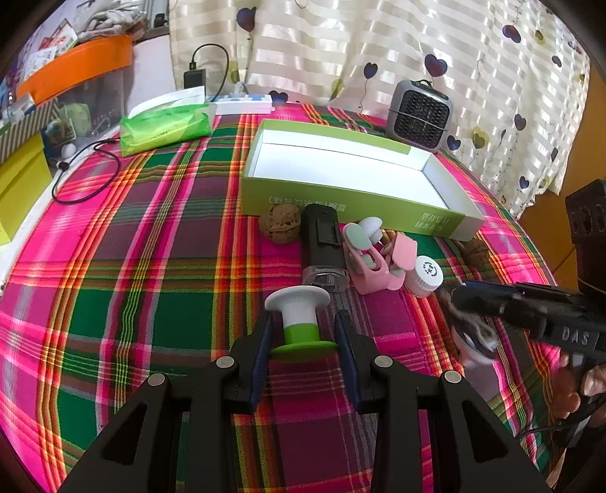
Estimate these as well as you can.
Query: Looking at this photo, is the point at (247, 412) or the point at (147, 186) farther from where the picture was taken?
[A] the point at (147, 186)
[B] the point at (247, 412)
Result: [A]
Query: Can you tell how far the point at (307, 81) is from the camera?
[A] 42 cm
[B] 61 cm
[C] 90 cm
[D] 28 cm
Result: [A]
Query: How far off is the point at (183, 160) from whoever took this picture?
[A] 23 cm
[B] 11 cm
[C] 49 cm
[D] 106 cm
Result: [A]
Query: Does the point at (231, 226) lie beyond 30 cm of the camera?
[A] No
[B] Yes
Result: [A]
